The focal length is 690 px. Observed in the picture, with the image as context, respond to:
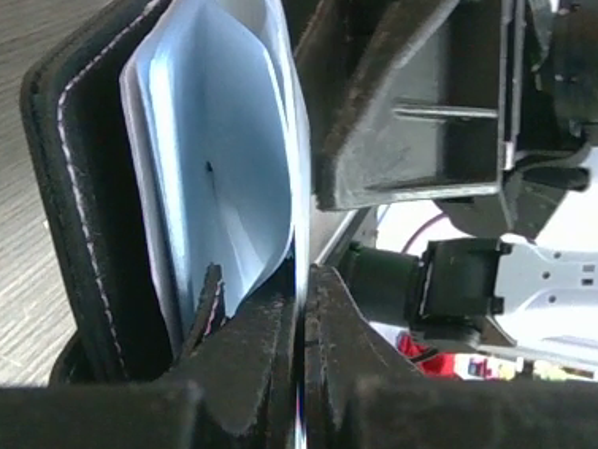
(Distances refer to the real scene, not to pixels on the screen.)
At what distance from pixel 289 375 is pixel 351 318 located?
0.018m

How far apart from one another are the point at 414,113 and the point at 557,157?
0.156 metres

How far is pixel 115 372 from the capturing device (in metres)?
0.113

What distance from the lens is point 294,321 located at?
0.351ft

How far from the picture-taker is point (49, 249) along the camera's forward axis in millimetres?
238

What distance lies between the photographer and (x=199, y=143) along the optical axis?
0.390 ft

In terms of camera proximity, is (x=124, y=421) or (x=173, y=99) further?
(x=173, y=99)

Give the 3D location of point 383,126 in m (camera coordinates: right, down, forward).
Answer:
(0.021, -0.025, 0.171)

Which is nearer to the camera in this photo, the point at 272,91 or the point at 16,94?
the point at 272,91

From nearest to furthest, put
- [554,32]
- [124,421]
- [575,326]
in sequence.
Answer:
1. [124,421]
2. [554,32]
3. [575,326]

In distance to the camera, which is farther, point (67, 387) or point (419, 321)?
point (419, 321)

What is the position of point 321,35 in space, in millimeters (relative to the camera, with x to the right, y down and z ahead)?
(6, -53, 190)

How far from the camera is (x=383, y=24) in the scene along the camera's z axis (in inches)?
7.01

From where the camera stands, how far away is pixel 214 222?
12.3 cm

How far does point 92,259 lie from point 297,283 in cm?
3.5

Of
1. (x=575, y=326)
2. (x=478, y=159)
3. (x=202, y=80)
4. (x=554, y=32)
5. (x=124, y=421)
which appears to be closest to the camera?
(x=124, y=421)

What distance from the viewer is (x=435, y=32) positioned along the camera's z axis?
192mm

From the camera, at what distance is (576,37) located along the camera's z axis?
26.0 cm

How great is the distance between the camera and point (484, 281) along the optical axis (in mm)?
520

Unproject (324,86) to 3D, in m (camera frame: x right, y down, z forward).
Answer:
(0.007, -0.039, 0.190)

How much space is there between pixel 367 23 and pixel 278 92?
103 millimetres

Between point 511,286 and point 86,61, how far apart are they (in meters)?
0.449

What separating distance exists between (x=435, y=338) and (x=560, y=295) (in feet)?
0.333
